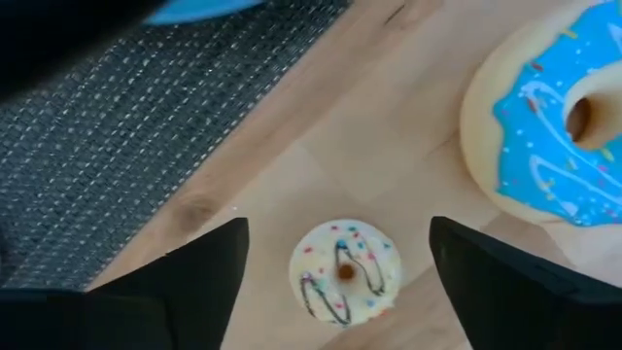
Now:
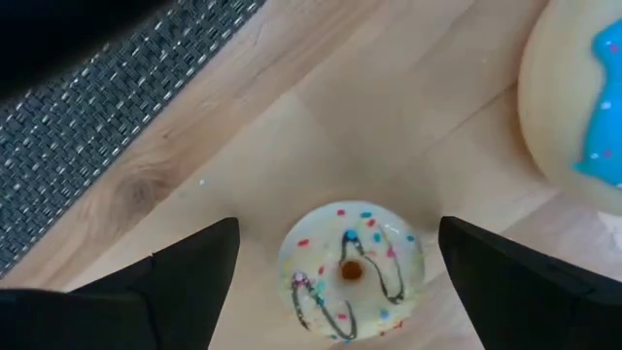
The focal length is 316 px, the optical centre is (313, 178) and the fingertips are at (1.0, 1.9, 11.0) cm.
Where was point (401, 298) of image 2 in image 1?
[383, 291]
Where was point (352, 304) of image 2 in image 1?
[346, 297]
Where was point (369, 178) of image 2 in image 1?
[356, 203]
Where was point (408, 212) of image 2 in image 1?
[386, 227]
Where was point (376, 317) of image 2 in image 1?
[365, 306]
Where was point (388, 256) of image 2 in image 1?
[369, 258]
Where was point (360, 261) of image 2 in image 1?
[351, 264]
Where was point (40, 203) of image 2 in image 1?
[121, 226]
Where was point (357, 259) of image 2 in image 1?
[349, 263]
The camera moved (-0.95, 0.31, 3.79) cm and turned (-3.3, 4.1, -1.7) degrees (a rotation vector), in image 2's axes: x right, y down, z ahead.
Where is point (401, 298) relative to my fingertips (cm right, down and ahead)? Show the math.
In image 1: (383, 291)
Lens distortion: small
Corrected for the turn = (383, 291) rotated by (3.3, -4.1, 1.7) degrees = (356, 271)
Shift in x = 356 - 401 = -45 px
Pixels from centre = 356 - 313 = 43 px
Depth = (focal length * move right - pixels from centre * move ahead) / shift = (316 * (-0.95) - 43 * 3.79) / (-45) = (-300.2 - 162.97) / (-45) = -463.17 / (-45) = 10.3 cm
Right of the camera = (x - centre x) * depth / focal length = (401 - 313) * 10.3 / 316 = 2.9 cm
Down from the camera = (y - centre y) * depth / focal length = (298 - 178) * 10.3 / 316 = 3.9 cm
From the fingertips = (right, down, depth) - fingertips = (2.9, 3.9, 10.3) - (1.0, 1.9, 11.0) = (1.9, 2.0, -0.7) cm
Is that point where the fingertips would close? maybe
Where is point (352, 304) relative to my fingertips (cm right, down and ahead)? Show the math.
In image 1: (346, 297)
Lens distortion: small
Corrected for the turn = (346, 297) rotated by (3.3, -4.1, 1.7) degrees = (320, 277)
Shift in x = 320 - 352 = -32 px
Pixels from centre = 320 - 313 = 7 px
Depth = (focal length * move right - pixels from centre * move ahead) / shift = (316 * (-0.95) - 7 * 3.79) / (-32) = (-300.2 - 26.53) / (-32) = -326.73 / (-32) = 10.2 cm
Right of the camera = (x - centre x) * depth / focal length = (352 - 313) * 10.2 / 316 = 1.3 cm
Down from the camera = (y - centre y) * depth / focal length = (304 - 178) * 10.2 / 316 = 4.1 cm
From the fingertips = (right, down, depth) - fingertips = (1.3, 4.1, 10.2) - (1.0, 1.9, 11.0) = (0.3, 2.2, -0.8) cm
Is that point where the fingertips would close? no
